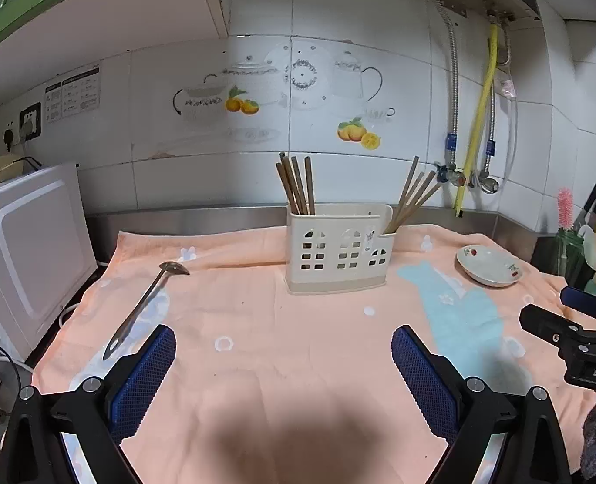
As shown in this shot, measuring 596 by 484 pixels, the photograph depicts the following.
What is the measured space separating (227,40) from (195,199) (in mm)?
342

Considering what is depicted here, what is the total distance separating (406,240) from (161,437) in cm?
61.3

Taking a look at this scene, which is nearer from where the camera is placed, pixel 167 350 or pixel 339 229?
pixel 167 350

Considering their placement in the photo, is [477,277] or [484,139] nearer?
[477,277]

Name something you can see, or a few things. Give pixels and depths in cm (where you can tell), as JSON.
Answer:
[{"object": "peach towel", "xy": [281, 375], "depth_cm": 29.6}, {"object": "white microwave", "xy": [15, 253]}, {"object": "jar", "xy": [565, 252]}, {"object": "cream utensil holder", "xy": [339, 249], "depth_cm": 43.8}, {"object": "metal spoon", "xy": [146, 299], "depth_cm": 39.4}, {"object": "small white dish", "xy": [489, 267], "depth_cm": 55.6}]

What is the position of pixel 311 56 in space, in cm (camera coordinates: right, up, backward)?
(3.1, 37.2, -44.6)

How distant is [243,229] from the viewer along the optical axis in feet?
1.782

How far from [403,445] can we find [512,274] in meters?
0.527

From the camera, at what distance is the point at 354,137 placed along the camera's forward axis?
531mm

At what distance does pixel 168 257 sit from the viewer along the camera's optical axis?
0.520 meters

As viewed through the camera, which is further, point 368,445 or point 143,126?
point 143,126

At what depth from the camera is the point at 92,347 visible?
0.944 ft

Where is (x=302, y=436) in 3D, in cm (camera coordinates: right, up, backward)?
(0.8, -19.7, -22.1)

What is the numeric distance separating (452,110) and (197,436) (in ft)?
2.454

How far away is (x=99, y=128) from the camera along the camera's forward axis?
0.419 m

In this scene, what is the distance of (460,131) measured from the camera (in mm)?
551

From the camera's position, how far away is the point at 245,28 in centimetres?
39.9

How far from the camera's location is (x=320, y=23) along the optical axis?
41.6cm
